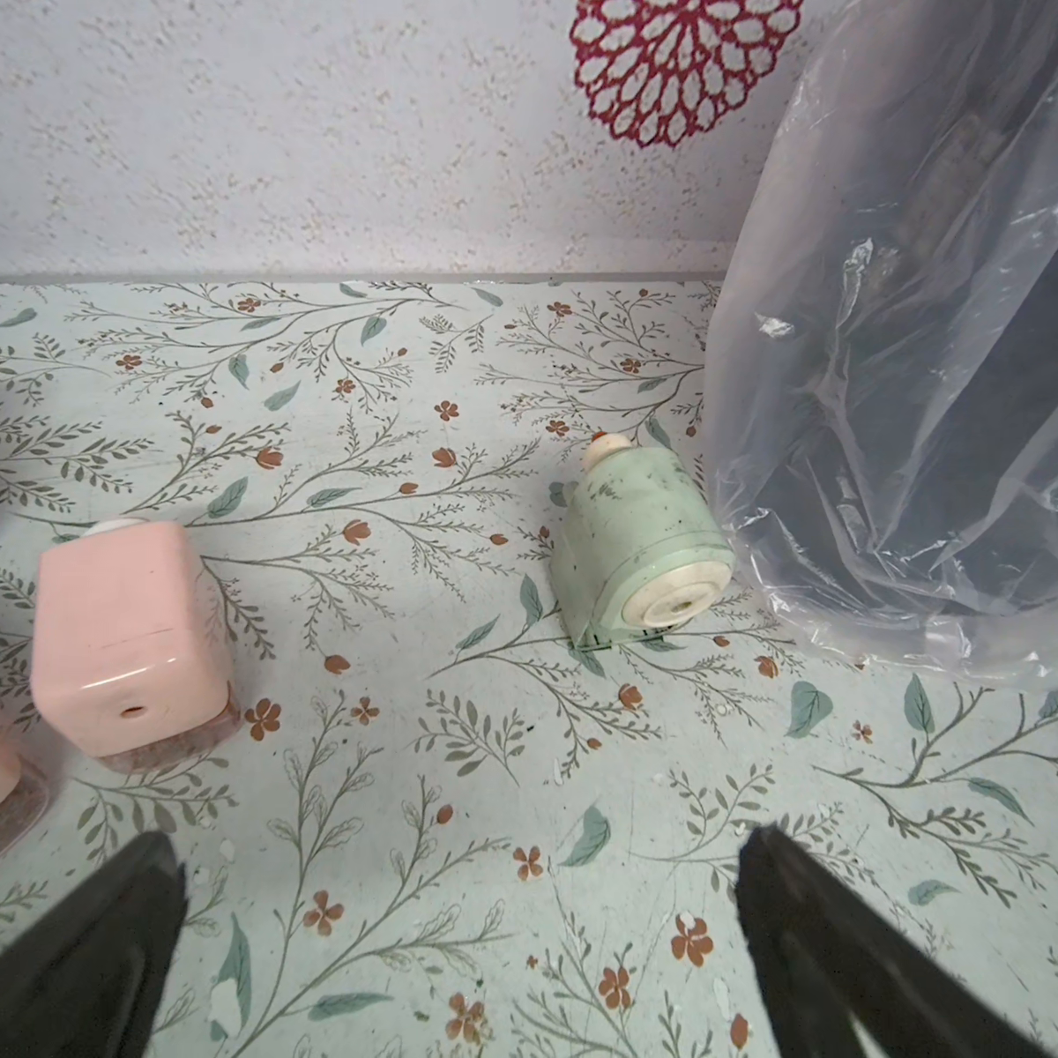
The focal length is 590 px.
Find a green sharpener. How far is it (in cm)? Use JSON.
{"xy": [641, 560], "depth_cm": 23.6}
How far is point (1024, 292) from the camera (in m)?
0.187
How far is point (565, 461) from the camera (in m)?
0.370
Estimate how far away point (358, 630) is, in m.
0.295
